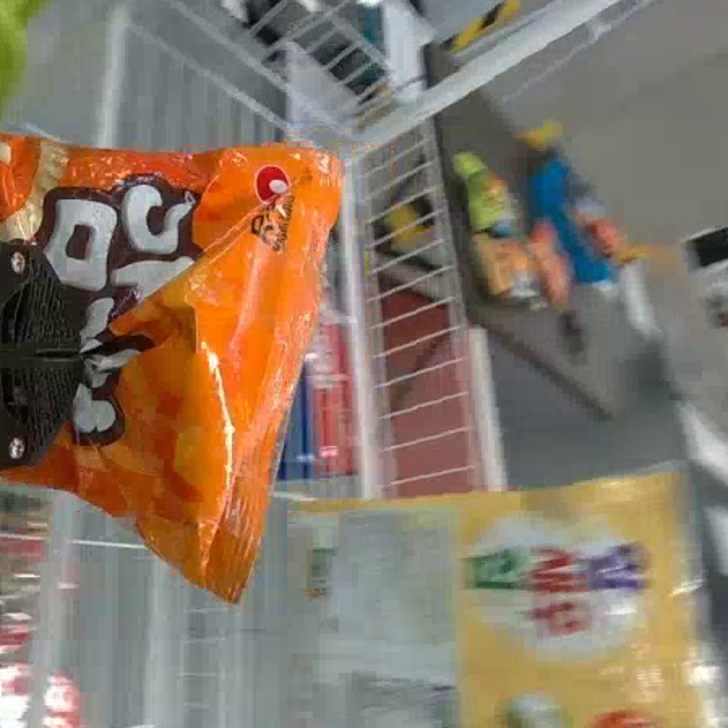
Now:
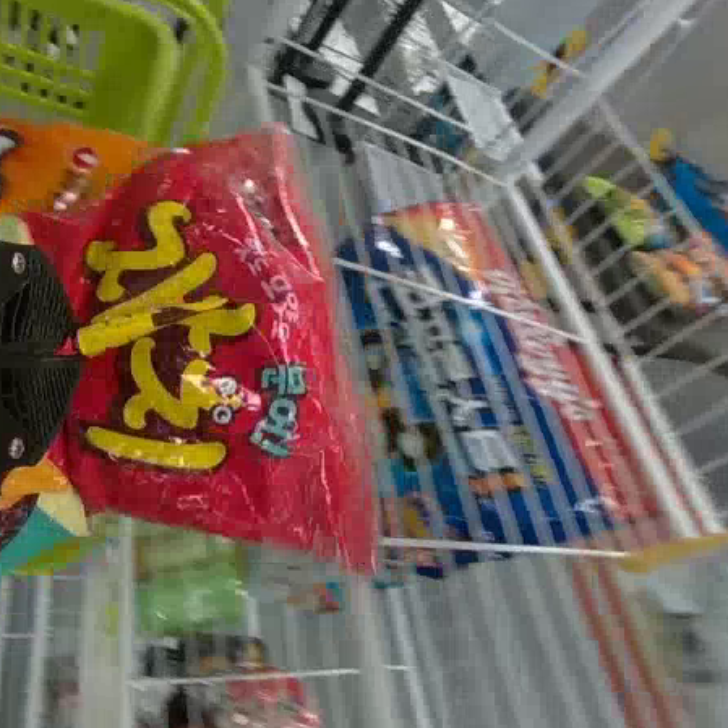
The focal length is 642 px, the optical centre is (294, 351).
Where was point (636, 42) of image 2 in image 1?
[466, 80]
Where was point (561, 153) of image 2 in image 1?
[451, 121]
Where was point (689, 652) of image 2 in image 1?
[318, 575]
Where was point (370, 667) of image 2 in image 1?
[55, 551]
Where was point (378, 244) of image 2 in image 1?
hidden
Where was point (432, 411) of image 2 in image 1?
hidden
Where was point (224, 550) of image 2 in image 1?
hidden
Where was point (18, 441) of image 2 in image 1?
on the gripper
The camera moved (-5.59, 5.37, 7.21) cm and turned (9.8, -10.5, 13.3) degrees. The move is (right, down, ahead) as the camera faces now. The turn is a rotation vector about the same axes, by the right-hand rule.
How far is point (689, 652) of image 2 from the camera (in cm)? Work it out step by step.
Match in image 1: (318, 575)
Lens distortion: small
Without the rotation = (318, 575) rotated by (-9.8, 10.5, -13.3) degrees = (515, 689)
Shift in x = 515 - 689 = -174 px
Pixels from centre = 515 - 294 = 221 px
Depth = (focal length × move right - pixels from centre × move ahead) / shift = (642 × (-5.59) - 221 × 7.21) / (-174) = (-3588.78 - 1593.41) / (-174) = -5182.19 / (-174) = 29.8 cm
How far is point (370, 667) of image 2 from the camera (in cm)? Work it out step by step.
Match in image 1: (55, 551)
Lens distortion: small
Without the rotation = (55, 551) rotated by (-9.8, 10.5, -13.3) degrees = (234, 706)
Shift in x = 234 - 370 = -136 px
Pixels from centre = 234 - 294 = -60 px
Depth = (focal length × move right - pixels from centre × move ahead) / shift = (642 × (-5.59) - (-60) × 7.21) / (-136) = (-3588.78 - (-432.6)) / (-136) = -3156.18 / (-136) = 23.2 cm
